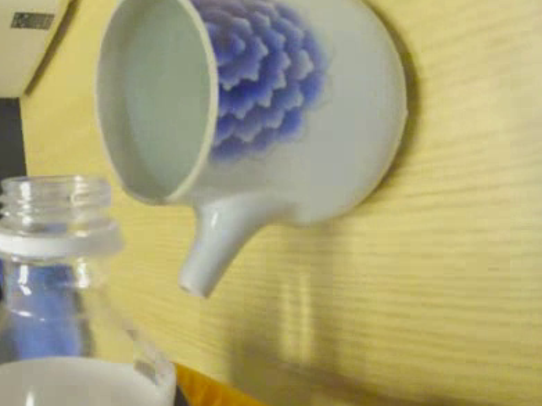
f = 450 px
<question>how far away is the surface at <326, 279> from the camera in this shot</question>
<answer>Looks like 15.8 cm.</answer>
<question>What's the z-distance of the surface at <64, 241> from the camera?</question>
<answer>It's about 9.1 cm away.</answer>
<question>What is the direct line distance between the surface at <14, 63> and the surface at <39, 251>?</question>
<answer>My estimate is 29.1 cm.</answer>
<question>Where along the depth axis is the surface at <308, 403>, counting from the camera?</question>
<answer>Roughly 16.1 cm.</answer>
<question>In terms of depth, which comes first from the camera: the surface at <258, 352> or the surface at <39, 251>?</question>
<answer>The surface at <39, 251> is nearer.</answer>
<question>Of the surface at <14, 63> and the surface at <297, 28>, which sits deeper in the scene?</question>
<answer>The surface at <14, 63> is farther.</answer>
